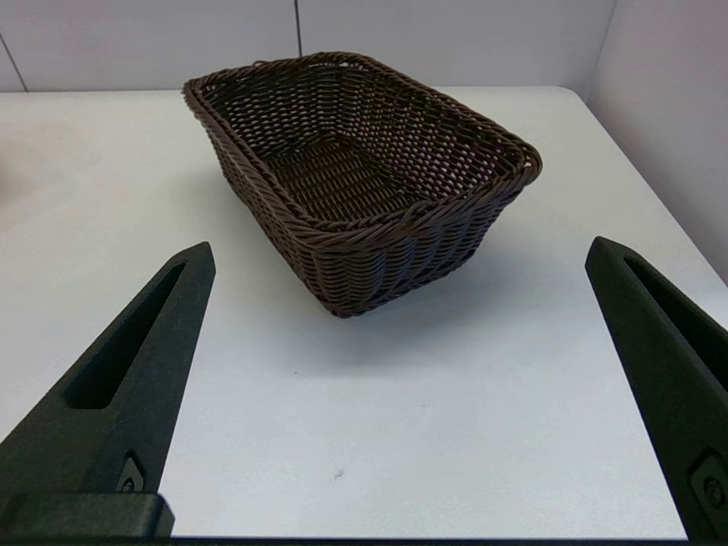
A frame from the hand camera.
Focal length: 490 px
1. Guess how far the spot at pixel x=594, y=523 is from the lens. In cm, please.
25.3 cm.
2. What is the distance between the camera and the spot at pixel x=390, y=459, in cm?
28.0 cm.
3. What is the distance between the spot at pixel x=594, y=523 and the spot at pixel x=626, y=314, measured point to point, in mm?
200 mm.
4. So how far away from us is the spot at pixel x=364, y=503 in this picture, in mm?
262 mm.
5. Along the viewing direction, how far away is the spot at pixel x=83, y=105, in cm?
67.4 cm.
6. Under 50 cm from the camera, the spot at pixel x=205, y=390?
Yes.
